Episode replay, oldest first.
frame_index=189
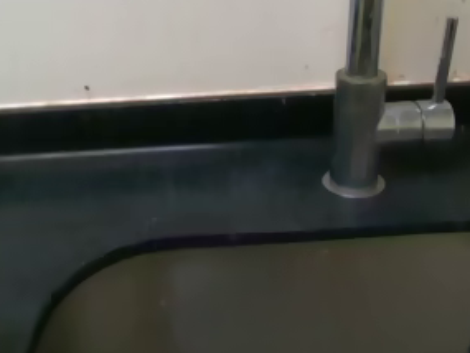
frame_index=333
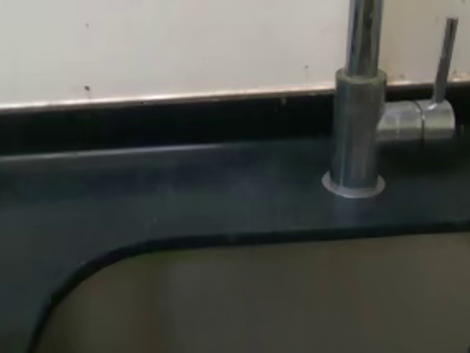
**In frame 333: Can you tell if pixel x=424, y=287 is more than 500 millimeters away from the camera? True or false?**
false

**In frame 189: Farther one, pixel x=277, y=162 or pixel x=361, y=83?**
pixel x=277, y=162

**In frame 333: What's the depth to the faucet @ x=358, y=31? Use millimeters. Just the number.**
378

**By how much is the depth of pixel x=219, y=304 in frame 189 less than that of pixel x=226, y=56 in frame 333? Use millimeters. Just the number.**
83

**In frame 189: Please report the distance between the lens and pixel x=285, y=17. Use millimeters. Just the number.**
475

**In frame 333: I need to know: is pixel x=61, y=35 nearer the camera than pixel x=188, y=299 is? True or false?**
false

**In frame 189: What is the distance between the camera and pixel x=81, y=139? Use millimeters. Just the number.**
494

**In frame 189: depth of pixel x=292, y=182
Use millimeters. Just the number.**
443

